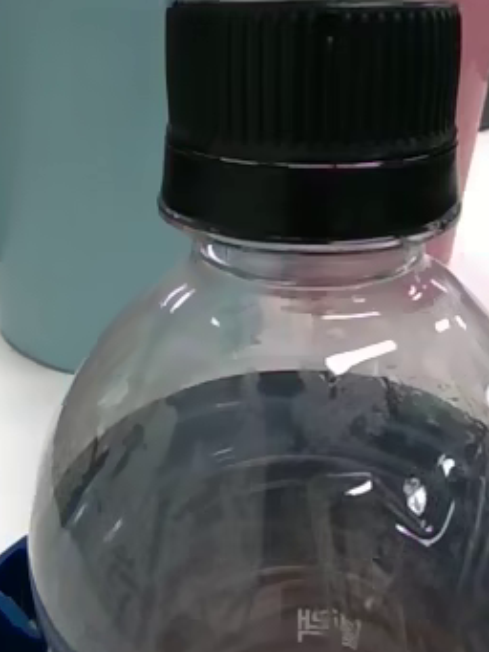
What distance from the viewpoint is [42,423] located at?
1.190 feet

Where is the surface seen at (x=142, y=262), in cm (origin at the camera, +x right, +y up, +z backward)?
(-4.8, 3.0, -35.9)

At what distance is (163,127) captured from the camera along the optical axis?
0.321 m

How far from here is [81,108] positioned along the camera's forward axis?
0.315 m

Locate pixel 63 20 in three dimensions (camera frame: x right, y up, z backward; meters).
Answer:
(-0.072, 0.122, -0.295)

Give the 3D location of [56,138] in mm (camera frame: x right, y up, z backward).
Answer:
(-81, 81, -325)

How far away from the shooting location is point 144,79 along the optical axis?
308 mm

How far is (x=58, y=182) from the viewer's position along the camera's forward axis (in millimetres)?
337

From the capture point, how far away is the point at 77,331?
381mm

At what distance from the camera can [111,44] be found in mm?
299

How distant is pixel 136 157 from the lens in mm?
327

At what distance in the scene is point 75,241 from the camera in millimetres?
352
